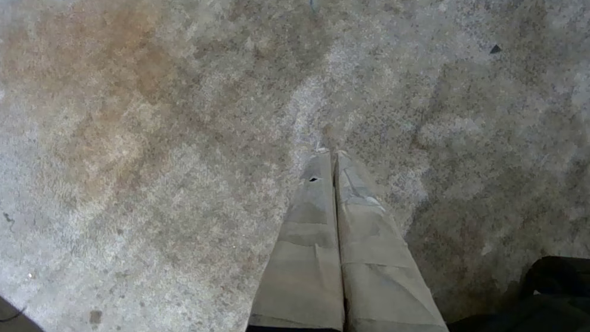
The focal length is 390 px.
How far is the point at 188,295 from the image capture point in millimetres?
552

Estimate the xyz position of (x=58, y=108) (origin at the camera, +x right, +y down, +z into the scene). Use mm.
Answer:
(-331, -79, 542)

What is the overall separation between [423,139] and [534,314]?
0.838 feet

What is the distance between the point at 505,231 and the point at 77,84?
0.631 m

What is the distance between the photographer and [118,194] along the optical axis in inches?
21.50

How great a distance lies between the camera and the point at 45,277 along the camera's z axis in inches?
21.97

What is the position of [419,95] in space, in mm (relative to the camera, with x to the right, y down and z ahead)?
(168, -95, 525)

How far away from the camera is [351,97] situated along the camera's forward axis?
0.528m

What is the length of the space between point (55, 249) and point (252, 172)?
31.3cm

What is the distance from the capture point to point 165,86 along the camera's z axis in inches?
21.05

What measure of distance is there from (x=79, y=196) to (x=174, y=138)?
164 mm

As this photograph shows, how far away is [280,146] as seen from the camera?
0.535m

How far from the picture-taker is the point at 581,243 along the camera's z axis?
20.94 inches

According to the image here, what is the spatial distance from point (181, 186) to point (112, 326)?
238mm

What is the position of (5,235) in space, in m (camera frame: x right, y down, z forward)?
(-0.424, 0.102, 0.556)

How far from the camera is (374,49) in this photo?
0.523 m

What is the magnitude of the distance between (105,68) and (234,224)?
0.912 ft

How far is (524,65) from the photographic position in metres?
0.518
